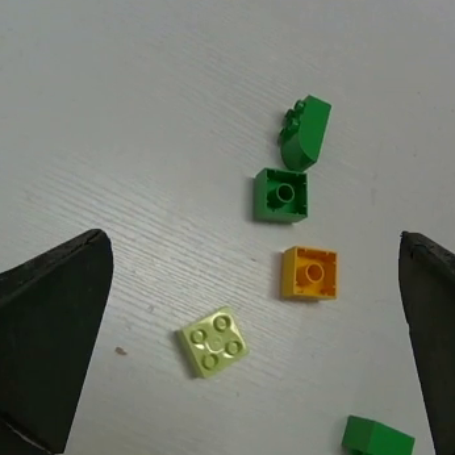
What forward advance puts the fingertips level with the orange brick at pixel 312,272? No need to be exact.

around 9cm

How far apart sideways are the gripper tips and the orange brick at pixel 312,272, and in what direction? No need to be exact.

right by 3cm

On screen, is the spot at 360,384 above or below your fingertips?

below

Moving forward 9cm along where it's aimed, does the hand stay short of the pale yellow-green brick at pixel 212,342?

no

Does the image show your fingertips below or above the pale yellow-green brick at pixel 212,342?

above

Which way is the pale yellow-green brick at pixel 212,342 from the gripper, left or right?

left

